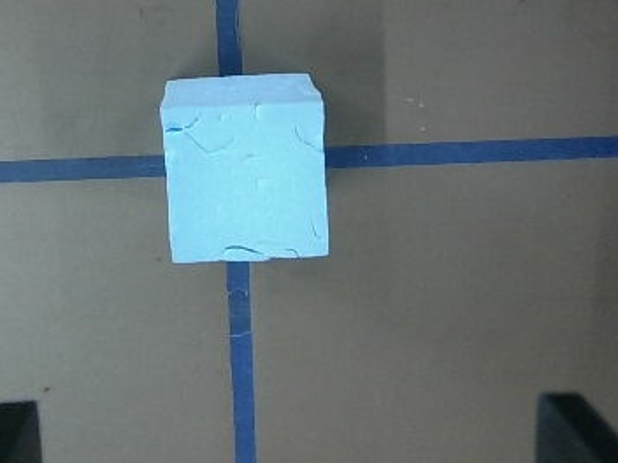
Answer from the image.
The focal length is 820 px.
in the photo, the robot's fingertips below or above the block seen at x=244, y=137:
below
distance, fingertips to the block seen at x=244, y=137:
14.6 centimetres
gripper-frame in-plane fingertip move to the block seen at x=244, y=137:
0.4 centimetres to the left / 3.6 centimetres up
